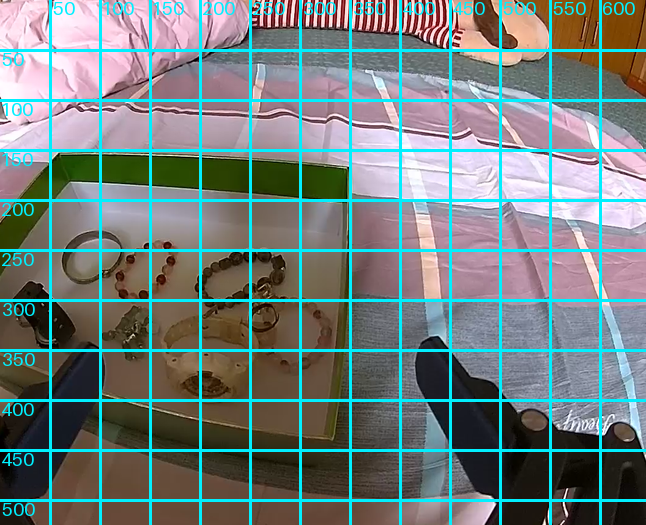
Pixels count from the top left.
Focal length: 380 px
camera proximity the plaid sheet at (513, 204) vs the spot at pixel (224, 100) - The plaid sheet at (513, 204)
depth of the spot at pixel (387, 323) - 28.8 centimeters
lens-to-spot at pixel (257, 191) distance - 31.3 centimeters
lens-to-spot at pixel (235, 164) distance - 29.5 centimeters
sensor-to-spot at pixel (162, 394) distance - 23.1 centimeters
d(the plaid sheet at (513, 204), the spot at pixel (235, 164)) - 30.8 centimeters
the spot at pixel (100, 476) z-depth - 18.4 centimeters
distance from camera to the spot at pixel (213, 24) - 62.1 centimeters
